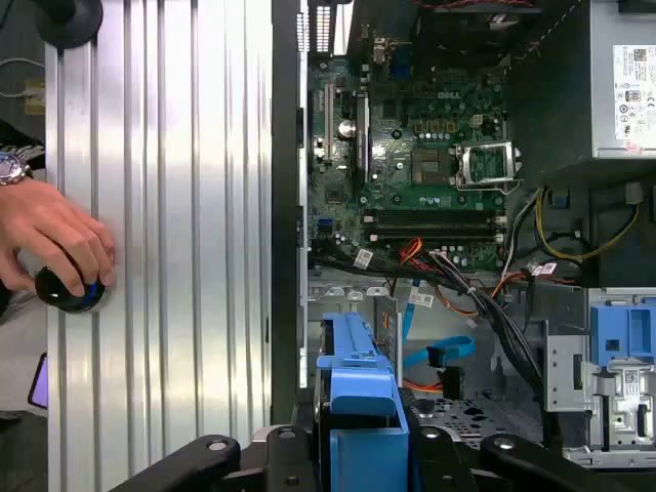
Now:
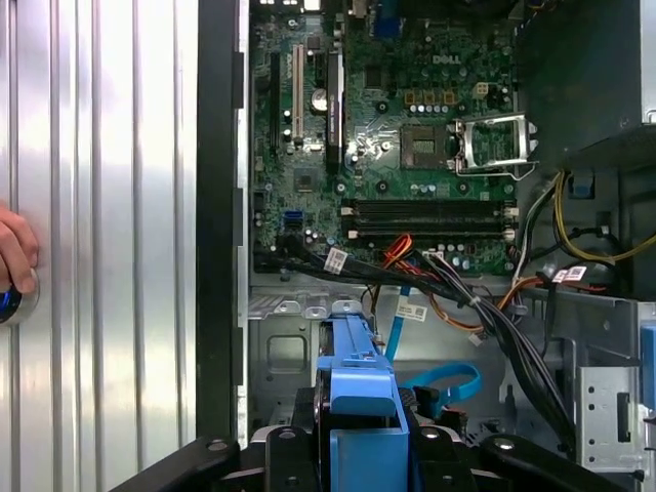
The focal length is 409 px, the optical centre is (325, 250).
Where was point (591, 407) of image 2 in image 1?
[555, 364]
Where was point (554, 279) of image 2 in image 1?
[533, 273]
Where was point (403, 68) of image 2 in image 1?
[413, 102]
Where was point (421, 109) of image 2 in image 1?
[428, 136]
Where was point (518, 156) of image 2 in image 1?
[506, 174]
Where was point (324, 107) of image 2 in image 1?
[349, 134]
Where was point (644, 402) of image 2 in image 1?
[592, 361]
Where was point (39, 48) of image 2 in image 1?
[115, 85]
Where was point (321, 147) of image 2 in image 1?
[347, 166]
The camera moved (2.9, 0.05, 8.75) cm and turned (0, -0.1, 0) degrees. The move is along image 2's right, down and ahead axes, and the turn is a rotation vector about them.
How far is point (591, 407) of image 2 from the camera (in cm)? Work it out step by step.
In image 1: (555, 364)
Lens distortion: small
Corrected for the turn = (555, 364) rotated by (0, 0.1, 0) degrees = (556, 364)
Parallax in y = 364 - 407 = -43 px
Pixels from centre = 364 - 250 = 114 px
Depth = (focal length · move down - pixels from centre · move ahead) / parallax = (409 · 0.05 - 114 · 8.75) / (-43) = (20.45 - 997.5) / (-43) = -977.05 / (-43) = 22.7 cm
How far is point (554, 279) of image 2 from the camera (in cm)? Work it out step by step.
In image 1: (533, 273)
Lens distortion: small
Corrected for the turn = (533, 273) rotated by (0, 0.1, 0) degrees = (534, 273)
Parallax in x = 534 - 554 = -20 px
Pixels from centre = 534 - 325 = 209 px
Depth = (focal length · move right - pixels from centre · move ahead) / parallax = (409 · 2.9 - 209 · 8.75) / (-20) = (1186.1 - 1828.75) / (-20) = -642.65 / (-20) = 32.1 cm
